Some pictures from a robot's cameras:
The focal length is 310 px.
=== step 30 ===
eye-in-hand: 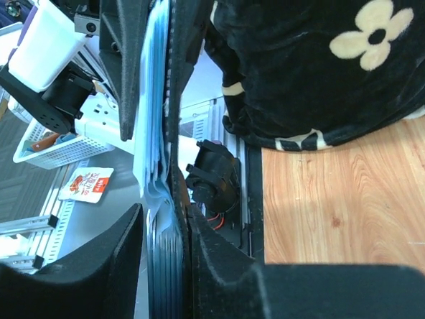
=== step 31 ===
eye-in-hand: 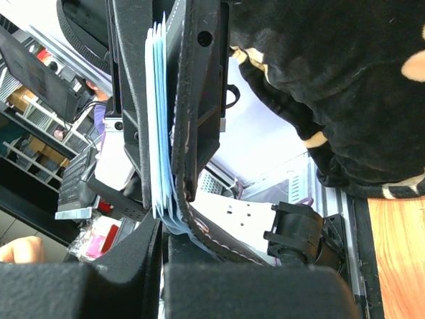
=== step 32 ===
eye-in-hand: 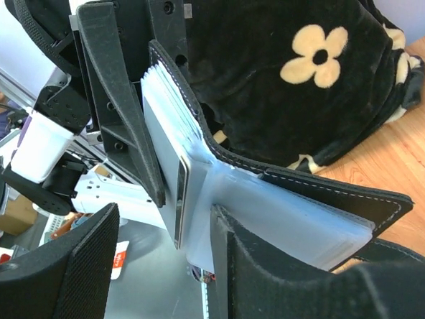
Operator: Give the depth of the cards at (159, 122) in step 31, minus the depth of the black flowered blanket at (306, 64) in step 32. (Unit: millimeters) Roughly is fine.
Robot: -306 millimetres
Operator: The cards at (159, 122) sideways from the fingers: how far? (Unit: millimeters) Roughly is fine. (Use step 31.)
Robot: left 2 millimetres
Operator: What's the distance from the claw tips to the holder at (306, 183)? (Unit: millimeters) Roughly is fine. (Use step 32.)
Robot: ~65 millimetres
